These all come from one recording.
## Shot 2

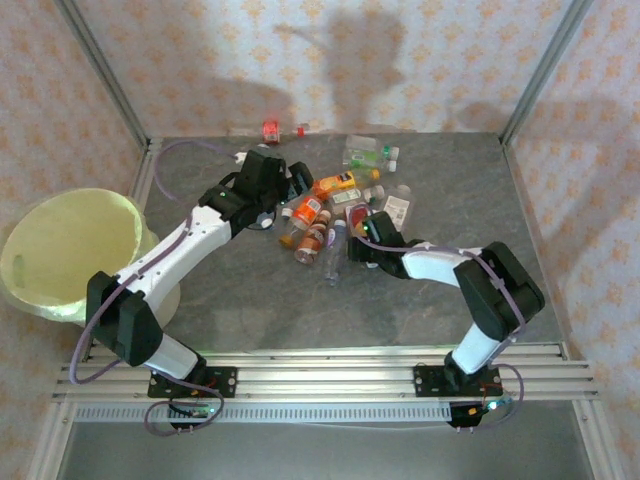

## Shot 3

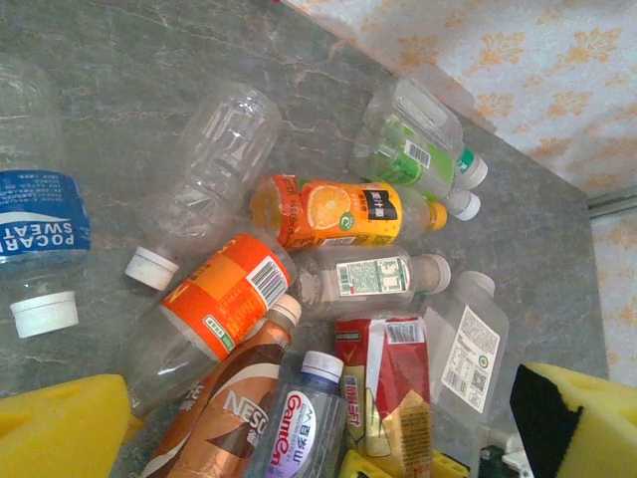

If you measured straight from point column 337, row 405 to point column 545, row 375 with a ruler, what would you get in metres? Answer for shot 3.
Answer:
About 0.24 m apart.
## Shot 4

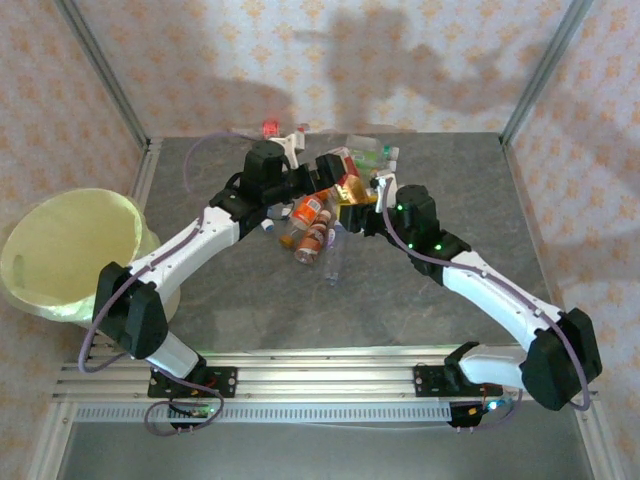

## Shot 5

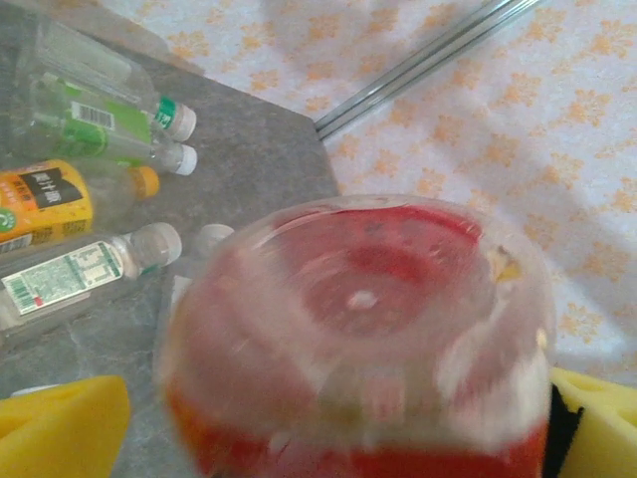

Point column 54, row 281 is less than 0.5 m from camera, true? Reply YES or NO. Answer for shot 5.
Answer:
YES.
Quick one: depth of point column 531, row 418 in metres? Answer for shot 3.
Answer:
It's roughly 0.08 m from the lens.
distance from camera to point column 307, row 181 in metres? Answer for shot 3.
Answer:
About 0.32 m.
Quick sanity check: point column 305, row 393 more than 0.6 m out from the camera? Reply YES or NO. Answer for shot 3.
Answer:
NO.
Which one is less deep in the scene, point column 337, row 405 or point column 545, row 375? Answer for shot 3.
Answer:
Point column 545, row 375 is closest.
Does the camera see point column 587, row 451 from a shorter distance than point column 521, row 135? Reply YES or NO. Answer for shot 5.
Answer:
YES.
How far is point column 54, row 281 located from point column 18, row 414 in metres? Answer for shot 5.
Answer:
approx 0.23 m
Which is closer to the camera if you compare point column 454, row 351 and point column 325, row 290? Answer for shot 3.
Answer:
Point column 325, row 290, by the look of it.
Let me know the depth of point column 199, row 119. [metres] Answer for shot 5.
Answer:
Looks like 0.52 m.
